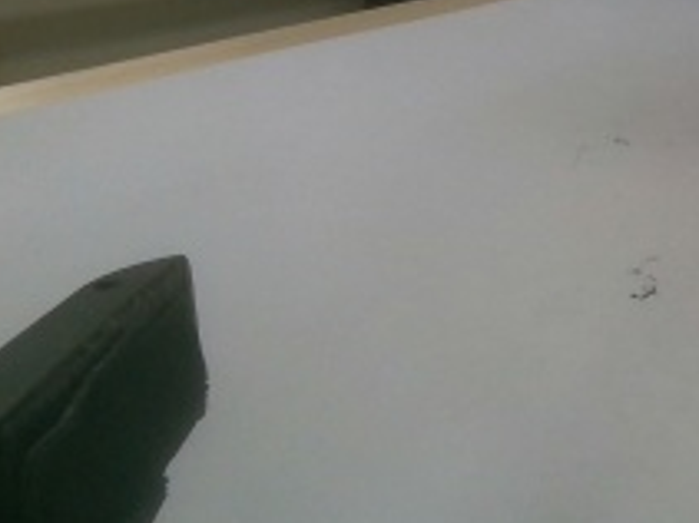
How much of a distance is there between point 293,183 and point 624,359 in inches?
6.47

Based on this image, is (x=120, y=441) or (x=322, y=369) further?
(x=322, y=369)

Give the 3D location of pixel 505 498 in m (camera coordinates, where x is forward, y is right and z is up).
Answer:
(0.180, 0.040, -0.060)

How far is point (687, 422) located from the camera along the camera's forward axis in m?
0.195

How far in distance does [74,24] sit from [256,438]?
4.775ft

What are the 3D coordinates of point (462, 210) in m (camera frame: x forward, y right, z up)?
(0.297, 0.048, 0.021)

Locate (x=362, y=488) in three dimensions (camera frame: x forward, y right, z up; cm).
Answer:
(18.6, 0.4, -5.8)

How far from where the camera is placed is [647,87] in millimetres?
409

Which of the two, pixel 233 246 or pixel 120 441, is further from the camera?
pixel 233 246

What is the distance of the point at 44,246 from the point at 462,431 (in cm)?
17.6

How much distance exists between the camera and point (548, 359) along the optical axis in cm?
22.0

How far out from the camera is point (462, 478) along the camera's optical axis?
0.186 m

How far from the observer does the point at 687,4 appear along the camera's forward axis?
56.3 centimetres

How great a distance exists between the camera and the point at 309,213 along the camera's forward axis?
0.299m

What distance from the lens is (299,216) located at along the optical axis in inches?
11.72

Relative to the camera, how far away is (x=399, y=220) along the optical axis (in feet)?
0.958

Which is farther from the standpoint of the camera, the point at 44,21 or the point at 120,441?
the point at 44,21

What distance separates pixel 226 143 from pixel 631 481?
0.245 metres

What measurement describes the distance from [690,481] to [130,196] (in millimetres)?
239

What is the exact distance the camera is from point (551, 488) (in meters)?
0.181

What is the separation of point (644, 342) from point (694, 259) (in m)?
0.059

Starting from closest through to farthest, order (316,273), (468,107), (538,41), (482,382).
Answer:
1. (482,382)
2. (316,273)
3. (468,107)
4. (538,41)

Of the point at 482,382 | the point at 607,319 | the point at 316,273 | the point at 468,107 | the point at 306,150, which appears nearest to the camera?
the point at 482,382
